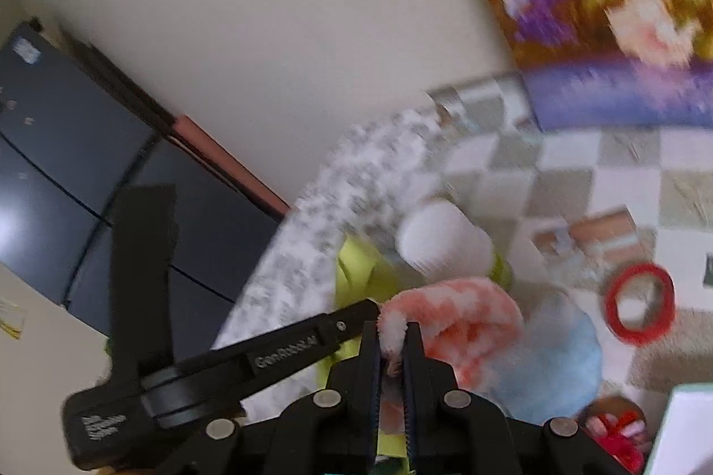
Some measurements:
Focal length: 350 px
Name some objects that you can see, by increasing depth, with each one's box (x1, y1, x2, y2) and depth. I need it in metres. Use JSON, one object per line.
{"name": "red ring", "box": [604, 263, 676, 346], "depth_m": 0.165}
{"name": "white cap bottle", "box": [396, 199, 510, 287], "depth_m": 0.222}

